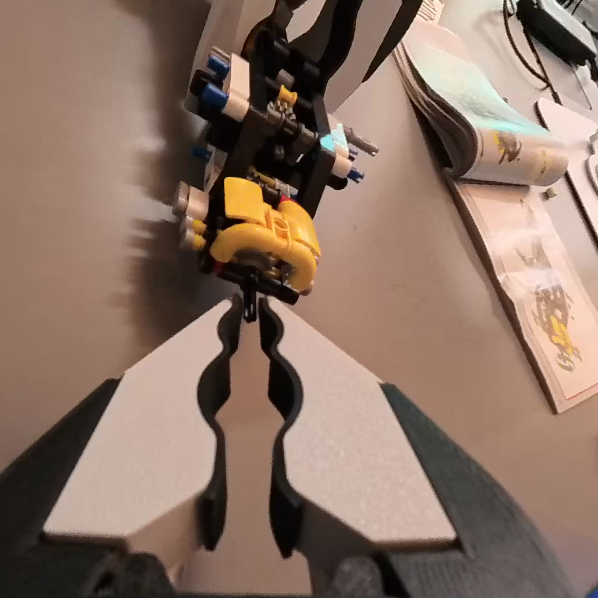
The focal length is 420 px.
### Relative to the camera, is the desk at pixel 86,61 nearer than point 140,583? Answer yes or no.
no

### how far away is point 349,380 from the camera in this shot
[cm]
9.6 cm

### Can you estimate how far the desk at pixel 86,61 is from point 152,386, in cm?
19.4 cm

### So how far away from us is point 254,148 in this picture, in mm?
163 mm

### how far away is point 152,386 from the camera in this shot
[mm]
88 mm

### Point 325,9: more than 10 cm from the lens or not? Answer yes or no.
yes

